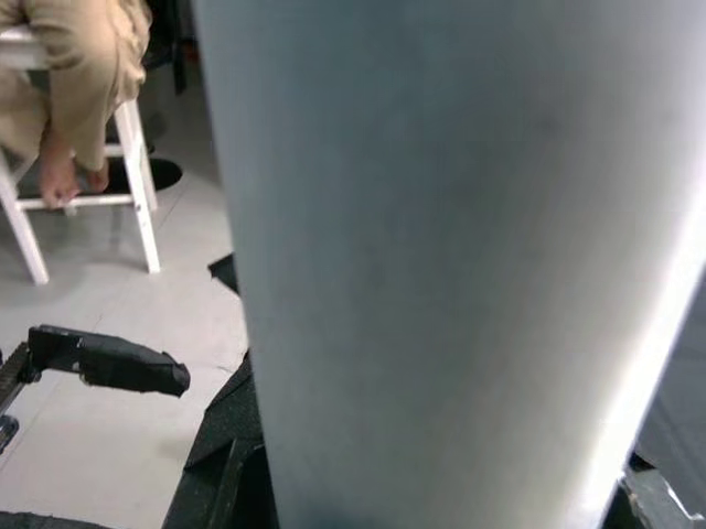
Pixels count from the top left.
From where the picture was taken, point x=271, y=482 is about 6.2 cm away.
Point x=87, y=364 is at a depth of 20.0 cm.
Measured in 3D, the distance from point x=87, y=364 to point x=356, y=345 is 19.9 cm.
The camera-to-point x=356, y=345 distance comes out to 4.8 cm.
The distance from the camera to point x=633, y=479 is 6.3 cm.
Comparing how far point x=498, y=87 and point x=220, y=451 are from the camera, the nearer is point x=498, y=87.
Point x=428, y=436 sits 5.1 cm from the camera.
